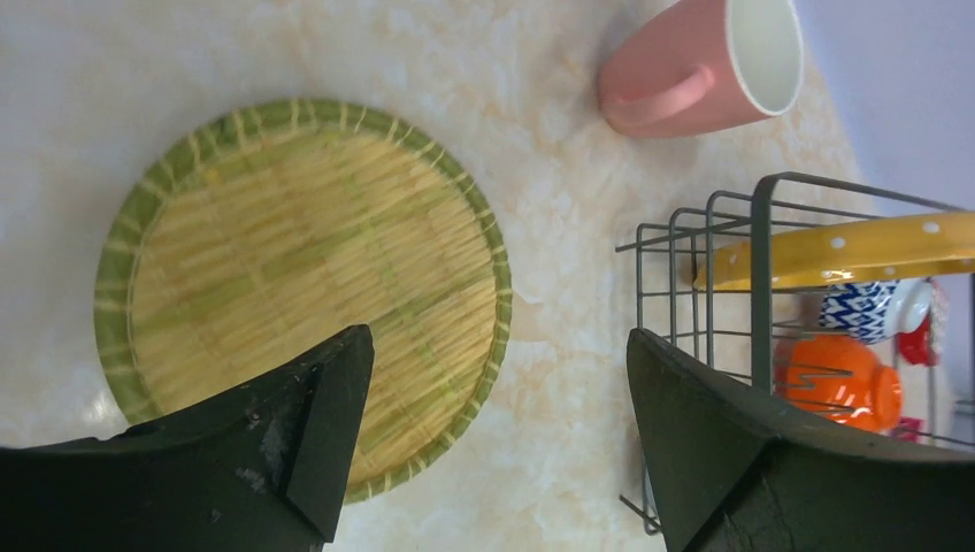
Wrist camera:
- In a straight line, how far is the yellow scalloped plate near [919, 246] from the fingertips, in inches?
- 9.0 inches
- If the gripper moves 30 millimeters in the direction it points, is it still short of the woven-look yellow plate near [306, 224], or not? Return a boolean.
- true
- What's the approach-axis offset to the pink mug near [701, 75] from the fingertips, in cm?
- 16.6 centimeters
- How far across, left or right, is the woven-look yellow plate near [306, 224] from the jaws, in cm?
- left by 8.3 centimeters
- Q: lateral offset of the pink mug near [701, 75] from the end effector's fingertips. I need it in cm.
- right by 10.8 centimeters
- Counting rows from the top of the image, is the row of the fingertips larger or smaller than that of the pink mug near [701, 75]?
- larger
